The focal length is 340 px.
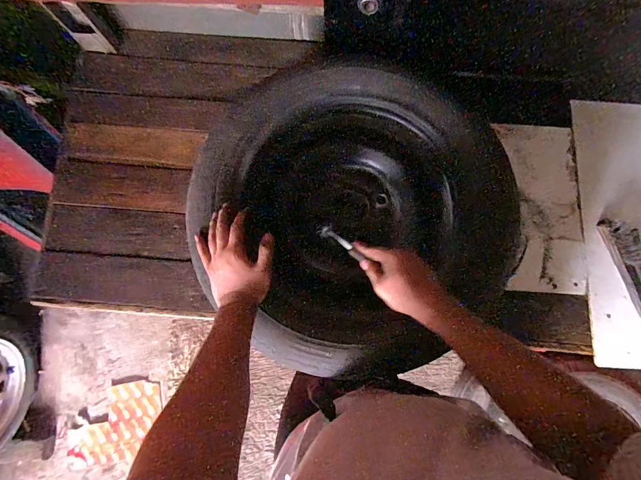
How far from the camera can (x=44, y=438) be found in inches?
52.59

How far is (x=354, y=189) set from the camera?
60.5cm

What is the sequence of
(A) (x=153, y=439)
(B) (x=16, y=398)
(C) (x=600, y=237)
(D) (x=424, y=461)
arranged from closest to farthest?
(D) (x=424, y=461) → (A) (x=153, y=439) → (C) (x=600, y=237) → (B) (x=16, y=398)

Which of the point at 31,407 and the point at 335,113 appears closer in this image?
the point at 335,113

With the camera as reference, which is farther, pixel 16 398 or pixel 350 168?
pixel 16 398

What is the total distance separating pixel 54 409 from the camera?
4.416ft

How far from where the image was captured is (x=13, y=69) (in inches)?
27.46

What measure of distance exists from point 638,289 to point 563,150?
12.23 inches

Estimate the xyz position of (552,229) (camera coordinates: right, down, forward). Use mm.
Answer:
(470, -23, 675)

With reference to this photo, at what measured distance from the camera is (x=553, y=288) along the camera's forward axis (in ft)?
2.161

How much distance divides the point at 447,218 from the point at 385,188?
12.3cm

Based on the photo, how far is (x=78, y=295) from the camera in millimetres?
690

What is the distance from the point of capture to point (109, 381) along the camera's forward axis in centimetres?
137.4

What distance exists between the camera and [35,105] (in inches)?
28.42

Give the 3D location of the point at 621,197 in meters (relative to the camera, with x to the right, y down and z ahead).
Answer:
(0.613, -0.087, 0.672)

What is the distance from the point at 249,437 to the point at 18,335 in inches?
36.04

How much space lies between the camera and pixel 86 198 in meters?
0.735

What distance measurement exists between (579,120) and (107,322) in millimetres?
1627

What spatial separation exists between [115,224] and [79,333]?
36.32 inches

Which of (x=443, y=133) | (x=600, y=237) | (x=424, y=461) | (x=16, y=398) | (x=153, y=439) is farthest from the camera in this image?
(x=16, y=398)

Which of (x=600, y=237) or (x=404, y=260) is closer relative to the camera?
(x=404, y=260)

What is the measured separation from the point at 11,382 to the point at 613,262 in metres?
1.844

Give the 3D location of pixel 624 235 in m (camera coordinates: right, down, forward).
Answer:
(0.597, -0.010, 0.647)
